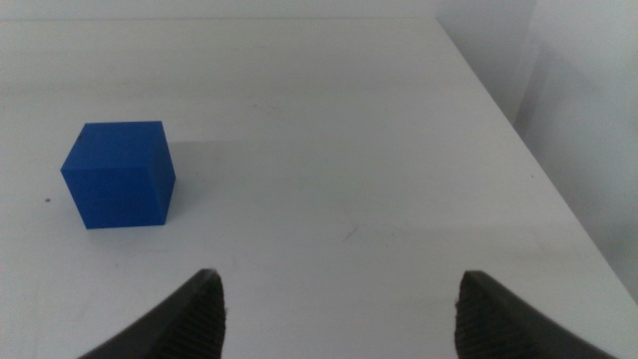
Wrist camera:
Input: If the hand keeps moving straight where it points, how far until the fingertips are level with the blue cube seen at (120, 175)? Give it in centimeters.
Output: 15.7
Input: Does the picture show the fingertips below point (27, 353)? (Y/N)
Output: N
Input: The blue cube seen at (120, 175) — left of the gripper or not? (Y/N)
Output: Y
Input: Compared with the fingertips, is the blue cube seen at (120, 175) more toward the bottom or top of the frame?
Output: top
